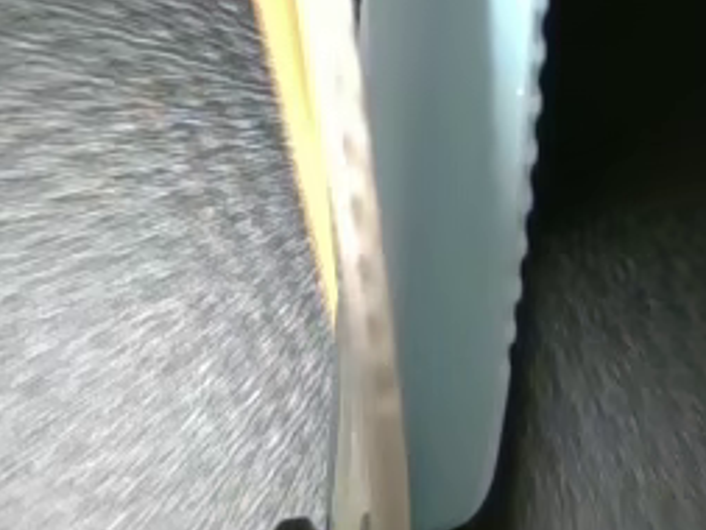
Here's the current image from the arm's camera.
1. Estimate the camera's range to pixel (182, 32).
About 0.111 m
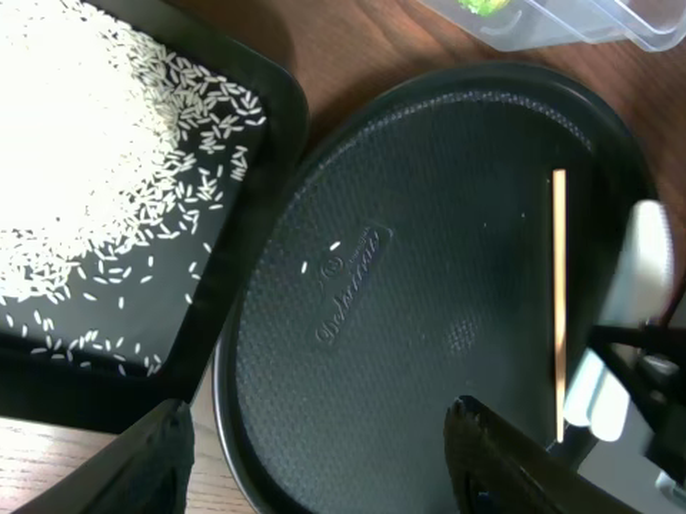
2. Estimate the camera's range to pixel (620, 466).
About 0.414 m
